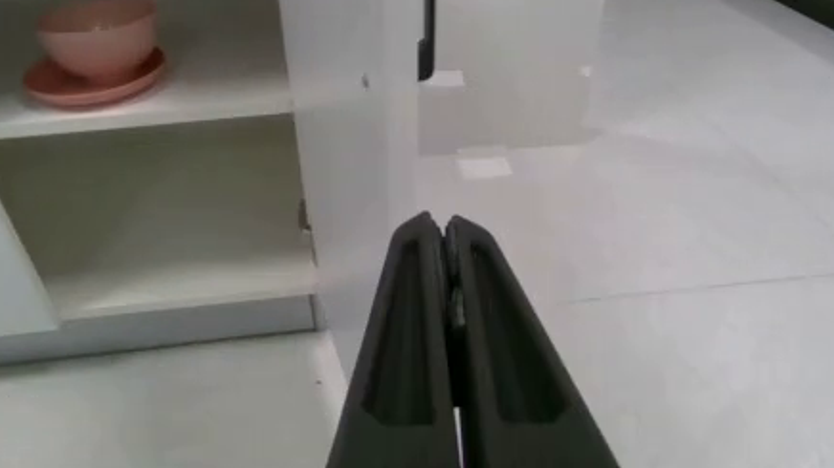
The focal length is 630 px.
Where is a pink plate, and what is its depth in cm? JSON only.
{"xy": [60, 88], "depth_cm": 72.0}
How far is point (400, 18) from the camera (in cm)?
29.5
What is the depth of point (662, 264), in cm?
107.5
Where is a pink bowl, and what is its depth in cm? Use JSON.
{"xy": [98, 44], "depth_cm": 70.1}
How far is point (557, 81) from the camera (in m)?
1.37
